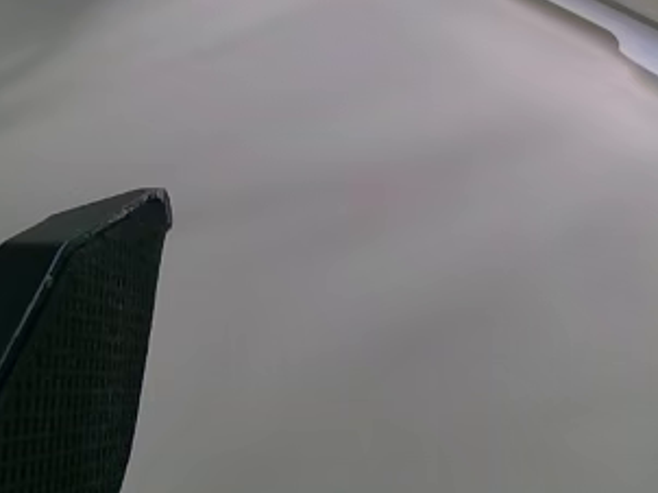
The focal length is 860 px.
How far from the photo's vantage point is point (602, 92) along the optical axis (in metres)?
0.27

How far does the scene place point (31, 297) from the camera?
0.07 m

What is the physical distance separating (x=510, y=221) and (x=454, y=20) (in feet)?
0.35

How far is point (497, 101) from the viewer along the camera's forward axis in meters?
0.27

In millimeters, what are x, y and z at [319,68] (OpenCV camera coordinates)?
(-3, -58, 278)

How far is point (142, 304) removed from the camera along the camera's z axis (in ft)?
0.31

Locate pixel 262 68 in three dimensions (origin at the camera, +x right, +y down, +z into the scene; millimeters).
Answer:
(-22, -58, 277)

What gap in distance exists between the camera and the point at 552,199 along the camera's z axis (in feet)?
0.76

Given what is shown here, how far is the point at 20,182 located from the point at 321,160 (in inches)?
3.29

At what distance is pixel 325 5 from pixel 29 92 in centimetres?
10.9

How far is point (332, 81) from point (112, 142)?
0.07m

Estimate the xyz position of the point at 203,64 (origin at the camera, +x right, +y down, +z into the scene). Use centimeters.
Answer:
(-4.1, -6.0, 27.8)

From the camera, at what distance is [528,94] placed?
0.27m

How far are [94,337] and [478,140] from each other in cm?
18.7

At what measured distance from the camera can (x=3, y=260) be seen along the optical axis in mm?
75

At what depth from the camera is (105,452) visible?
82 mm

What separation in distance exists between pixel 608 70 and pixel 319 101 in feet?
0.32

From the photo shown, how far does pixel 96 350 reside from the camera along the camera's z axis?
0.08 m
